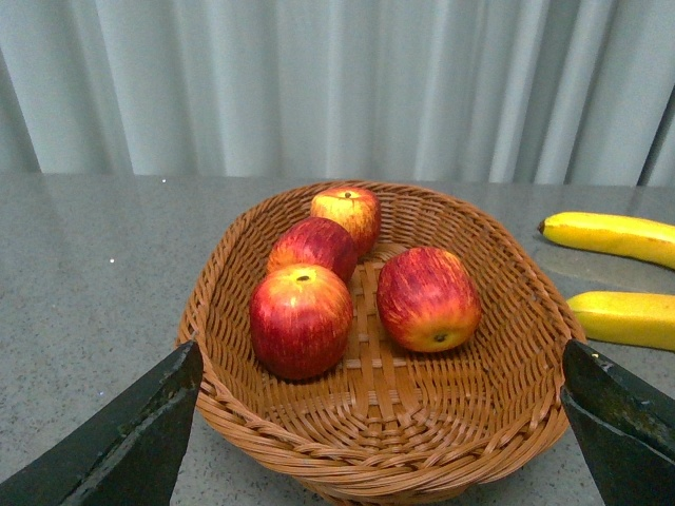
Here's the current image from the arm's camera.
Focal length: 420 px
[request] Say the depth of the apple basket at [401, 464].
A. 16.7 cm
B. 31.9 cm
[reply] A.
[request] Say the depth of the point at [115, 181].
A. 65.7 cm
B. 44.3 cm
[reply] A.
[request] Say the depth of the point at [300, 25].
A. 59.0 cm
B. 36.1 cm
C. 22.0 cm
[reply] A.
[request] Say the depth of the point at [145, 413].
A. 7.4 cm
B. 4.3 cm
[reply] A.
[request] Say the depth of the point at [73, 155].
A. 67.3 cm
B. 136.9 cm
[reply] A.
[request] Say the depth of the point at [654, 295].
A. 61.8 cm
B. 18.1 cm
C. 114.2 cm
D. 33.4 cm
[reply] D.
